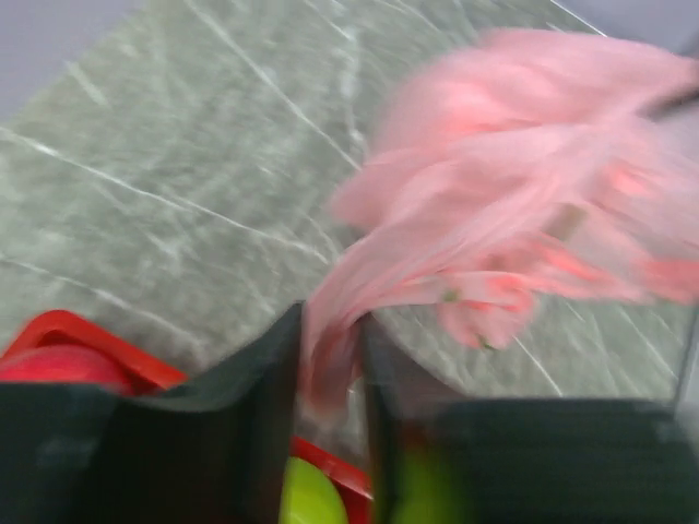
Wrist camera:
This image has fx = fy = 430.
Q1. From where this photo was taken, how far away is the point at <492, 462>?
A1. 3.0 cm

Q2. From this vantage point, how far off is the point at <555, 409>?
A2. 3.3 cm

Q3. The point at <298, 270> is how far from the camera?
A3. 40.2 cm

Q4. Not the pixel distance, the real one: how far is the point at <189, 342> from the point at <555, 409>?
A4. 36.6 cm

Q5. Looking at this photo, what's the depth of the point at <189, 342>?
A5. 36.2 cm

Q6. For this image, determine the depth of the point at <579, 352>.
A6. 44.1 cm

